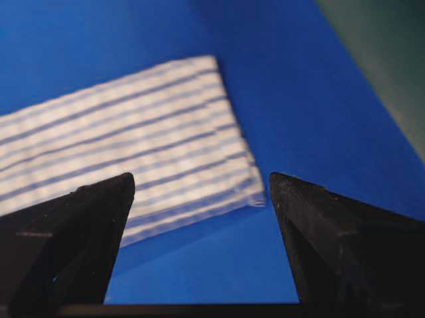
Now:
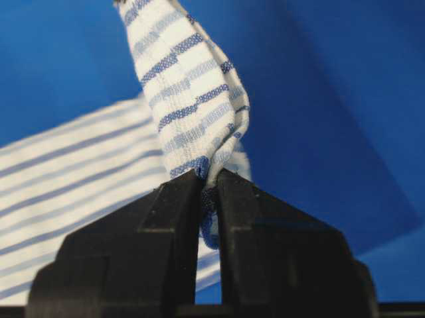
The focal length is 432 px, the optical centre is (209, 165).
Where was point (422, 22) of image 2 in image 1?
[266, 62]
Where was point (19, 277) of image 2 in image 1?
out of view
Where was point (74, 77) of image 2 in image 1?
out of view
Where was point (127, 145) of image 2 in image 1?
[14, 158]
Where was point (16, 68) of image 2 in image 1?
out of view
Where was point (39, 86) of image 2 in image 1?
out of view
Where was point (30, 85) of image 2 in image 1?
out of view
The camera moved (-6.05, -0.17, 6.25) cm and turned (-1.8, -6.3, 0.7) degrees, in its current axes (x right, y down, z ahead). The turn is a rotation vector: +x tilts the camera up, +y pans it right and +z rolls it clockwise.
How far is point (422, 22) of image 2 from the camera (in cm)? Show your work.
Same point in image 1: (266, 62)
Lens distortion: small
With the camera's turn undone = (266, 62) rotated by (1.8, 6.3, -0.7) degrees = (315, 44)
Parallax in x = 315 − 422 = -107 px
Pixels from centre = 315 − 209 = 106 px
Depth = (focal length × move right − pixels from centre × move ahead) / parallax = (432 × (-6.05) − 106 × 6.25) / (-107) = (-2613.6 − 662.5) / (-107) = -3276.1 / (-107) = 30.6 cm
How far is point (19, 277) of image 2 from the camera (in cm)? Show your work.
Same point in image 1: out of view, so can't triangulate
Depth ≈ 26.8 cm
